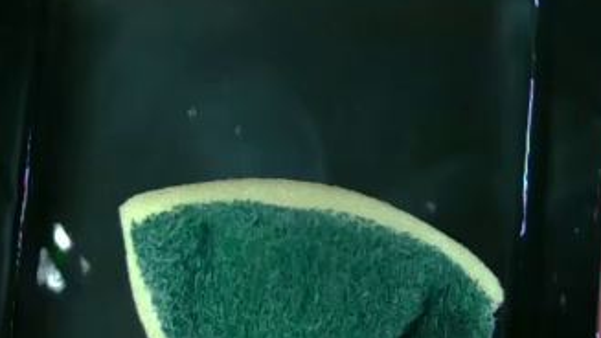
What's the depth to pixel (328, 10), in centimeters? 21 centimeters
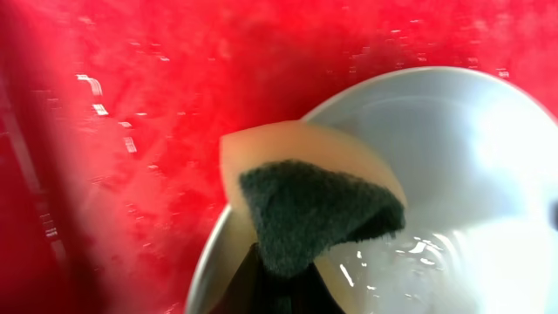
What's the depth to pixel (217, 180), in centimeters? 10 centimeters
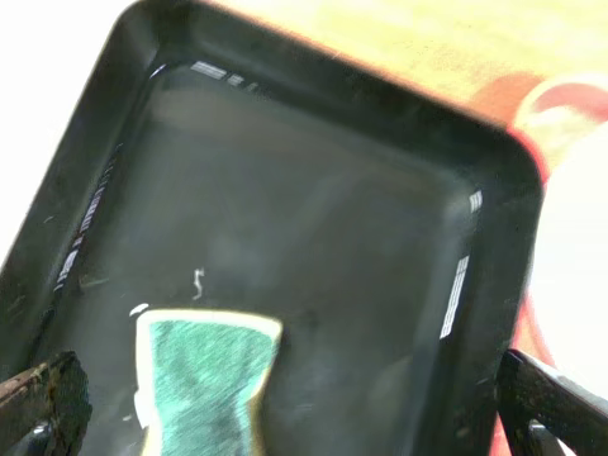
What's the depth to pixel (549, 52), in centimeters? 24 centimeters
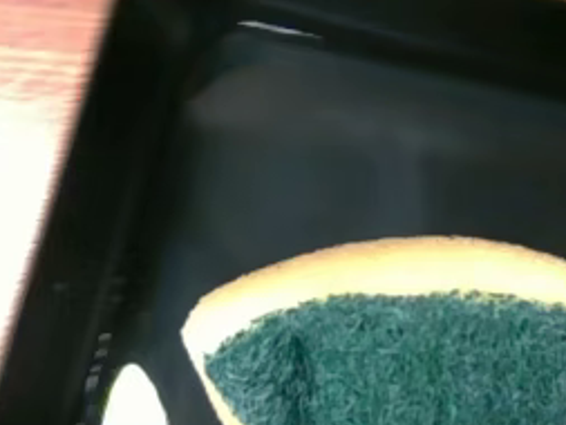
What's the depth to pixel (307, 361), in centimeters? 8 centimeters
